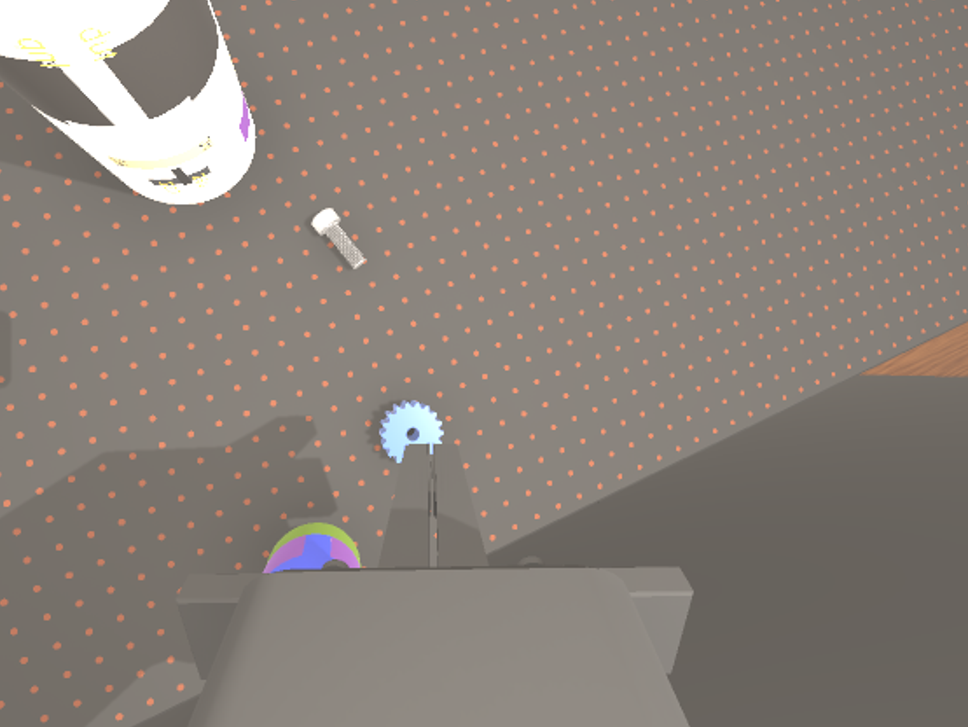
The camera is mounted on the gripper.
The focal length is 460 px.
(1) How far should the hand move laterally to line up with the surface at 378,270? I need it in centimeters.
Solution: 2.5 cm left.
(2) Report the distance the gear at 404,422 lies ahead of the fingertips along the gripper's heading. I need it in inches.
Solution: 2.7 in.
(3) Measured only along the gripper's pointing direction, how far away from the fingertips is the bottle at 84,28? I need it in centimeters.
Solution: 1.5 cm.
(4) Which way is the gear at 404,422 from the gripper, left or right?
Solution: Left.
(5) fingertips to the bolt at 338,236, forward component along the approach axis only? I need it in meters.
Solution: 0.108 m.
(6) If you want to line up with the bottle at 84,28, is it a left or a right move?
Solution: Left.
